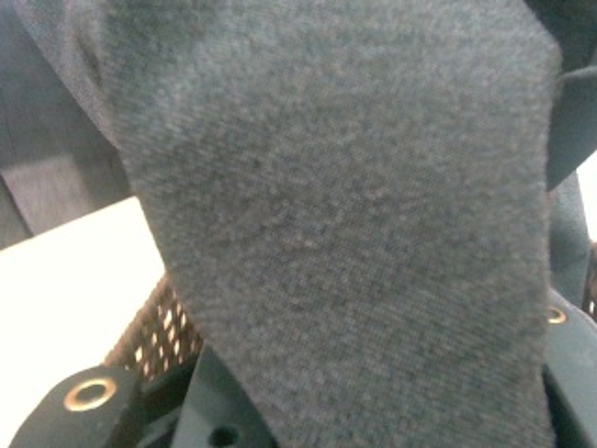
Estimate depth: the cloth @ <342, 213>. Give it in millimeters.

53 mm.

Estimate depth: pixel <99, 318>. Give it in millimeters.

395 mm.

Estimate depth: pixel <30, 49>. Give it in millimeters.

1046 mm.

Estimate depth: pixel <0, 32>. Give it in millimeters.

1005 mm.

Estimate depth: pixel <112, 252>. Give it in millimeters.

485 mm.

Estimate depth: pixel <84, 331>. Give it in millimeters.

383 mm.

